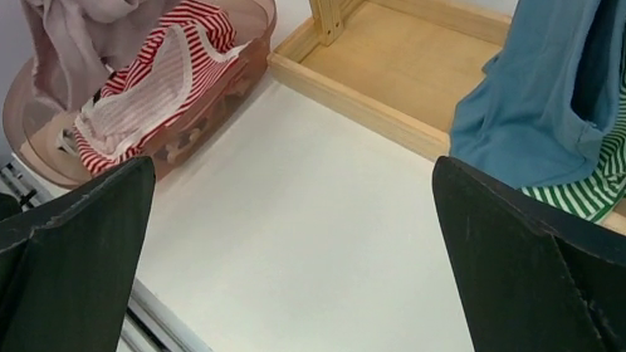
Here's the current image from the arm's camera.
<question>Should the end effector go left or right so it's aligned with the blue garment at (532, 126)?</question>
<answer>right</answer>
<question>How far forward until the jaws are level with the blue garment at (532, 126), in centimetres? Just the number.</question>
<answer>23.3</answer>
